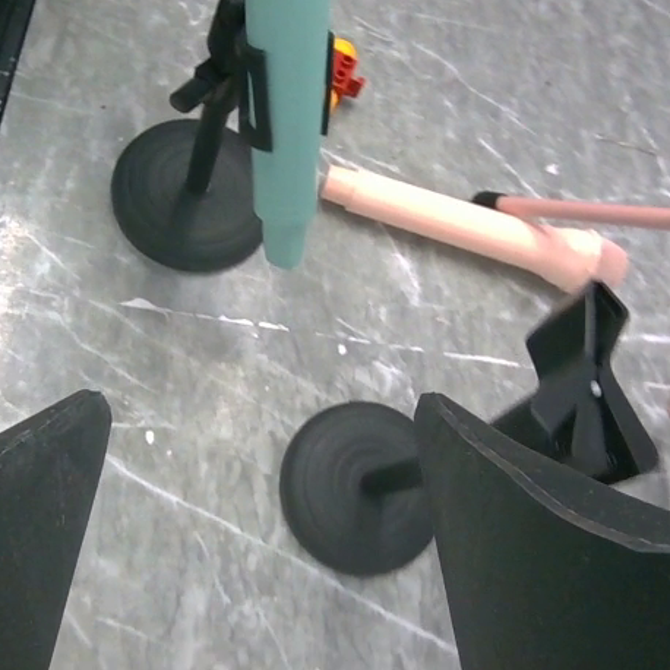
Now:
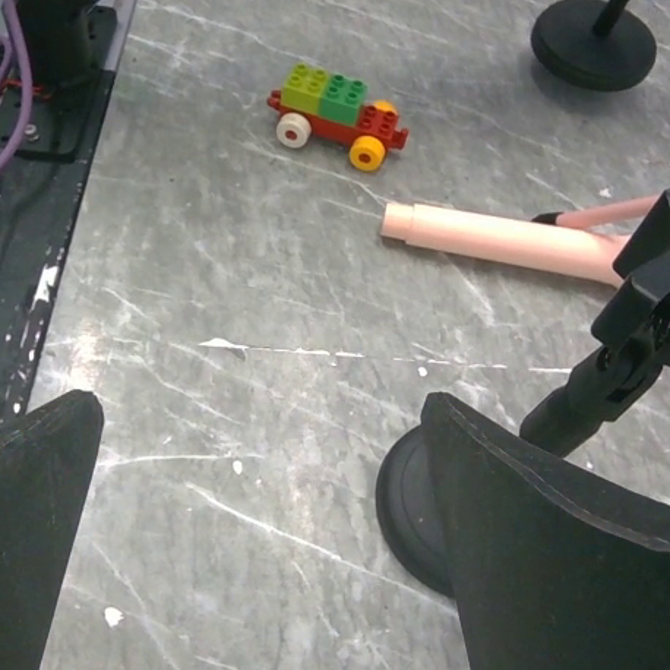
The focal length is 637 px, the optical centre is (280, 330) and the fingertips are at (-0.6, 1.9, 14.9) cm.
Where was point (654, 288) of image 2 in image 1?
[548, 418]
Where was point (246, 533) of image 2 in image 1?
[153, 503]
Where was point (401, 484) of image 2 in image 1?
[306, 463]
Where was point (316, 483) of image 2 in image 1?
[225, 457]
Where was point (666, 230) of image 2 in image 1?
[577, 333]
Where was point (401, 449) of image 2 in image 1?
[313, 429]
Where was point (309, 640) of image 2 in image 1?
[203, 605]
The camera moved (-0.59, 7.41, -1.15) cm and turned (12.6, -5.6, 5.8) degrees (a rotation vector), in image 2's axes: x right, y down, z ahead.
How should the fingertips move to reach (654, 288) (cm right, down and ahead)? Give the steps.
Same point in image 1: (548, 418)
Lens distortion: small
With the camera's turn undone = (548, 418) rotated by (-12.6, 5.6, -5.8) degrees = (658, 541)
Shift in y = 541 − 288 = 253 px
Pixels from centre = 541 − 330 = 211 px
Depth = (focal length × move down − pixels from centre × move ahead) / shift = (637 × 7.41 − 211 × (-1.15)) / 253 = (4720.17 − (-242.65)) / 253 = 4962.82 / 253 = 19.6 cm
Right of the camera = (x − centre x) × depth / focal length = (654 − 280) × 19.6 / 637 = 11.5 cm
Down from the camera = (y − centre y) × depth / focal length = (288 − 330) × 19.6 / 637 = -1.3 cm
From the fingertips = (right, down, depth) − fingertips = (11.5, -1.3, 19.6) − (-0.6, 1.9, 14.9) = (12.1, -3.2, 4.7) cm
Between the fingers? no
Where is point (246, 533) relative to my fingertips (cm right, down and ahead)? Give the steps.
Same point in image 1: (153, 503)
Lens distortion: small
With the camera's turn undone = (153, 503) rotated by (-12.6, 5.6, -5.8) degrees = (235, 672)
Shift in y = 672 − 533 = 139 px
Pixels from centre = 672 − 330 = 342 px
Depth = (focal length × move down − pixels from centre × move ahead) / shift = (637 × 7.41 − 342 × (-1.15)) / 139 = (4720.17 − (-393.3)) / 139 = 5113.47 / 139 = 36.8 cm
Right of the camera = (x − centre x) × depth / focal length = (246 − 280) × 36.8 / 637 = -2.0 cm
Down from the camera = (y − centre y) × depth / focal length = (533 − 330) × 36.8 / 637 = 11.7 cm
From the fingertips = (right, down, depth) − fingertips = (-2.0, 11.7, 36.8) − (-0.6, 1.9, 14.9) = (-1.4, 9.8, 21.9) cm
Between the fingers? no
